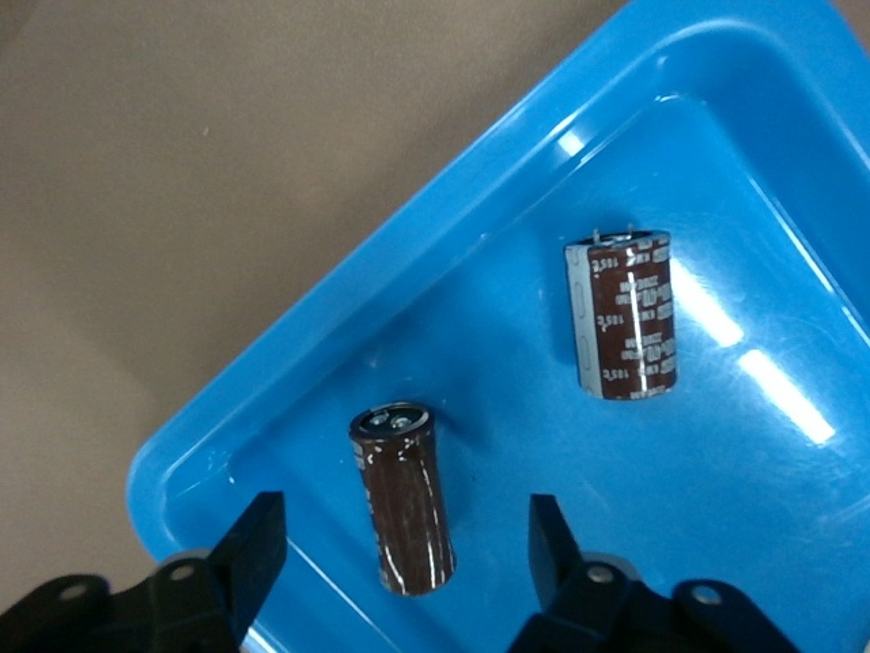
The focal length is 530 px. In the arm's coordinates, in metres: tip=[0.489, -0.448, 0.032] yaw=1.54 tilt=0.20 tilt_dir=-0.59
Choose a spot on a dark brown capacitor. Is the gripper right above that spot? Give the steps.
Dark brown capacitor: at (404, 499)
Where the gripper would land: (411, 511)
Offset right in the image ≈ -0.002 m
Offset up in the image ≈ 0.004 m
Image right, in the arm's axes = (cos(yaw), sin(yaw)) = (cos(1.54), sin(1.54)) = (0.031, 1.000)
Image up, in the arm's axes = (-sin(yaw), cos(yaw)) = (-1.000, 0.031)
Move = offset right · image right + offset up · image up = -0.002 · (0.031, 1.000) + 0.004 · (-1.000, 0.031) = (-0.004, -0.002) m
New position = tip + move = (0.489, -0.448) + (-0.004, -0.002) = (0.485, -0.450) m
Distance to move = √((-0.004)² + (-0.002)²) = 0.004 m
Lined up (within 0.02 m)? 0.004 < 0.02, so yes
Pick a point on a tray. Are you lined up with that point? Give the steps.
Tray: at (409, 291)
Where the gripper would land: (411, 511)
Offset right in the image ≈ 0.000 m
Offset up in the image ≈ 0.071 m
Image right, in the arm's axes = (cos(yaw), sin(yaw)) = (cos(1.54), sin(1.54)) = (0.031, 1.000)
Image up, in the arm's axes = (-sin(yaw), cos(yaw)) = (-1.000, 0.031)
Move = offset right · image right + offset up · image up = 0.000 · (0.031, 1.000) + 0.071 · (-1.000, 0.031) = (-0.071, 0.002) m
New position = tip + move = (0.489, -0.448) + (-0.071, 0.002) = (0.418, -0.446) m
Distance to move = √((-0.071)² + 0.002²) = 0.071 m
Lined up (within 0.02 m)? 0.071 ≥ 0.02, so no
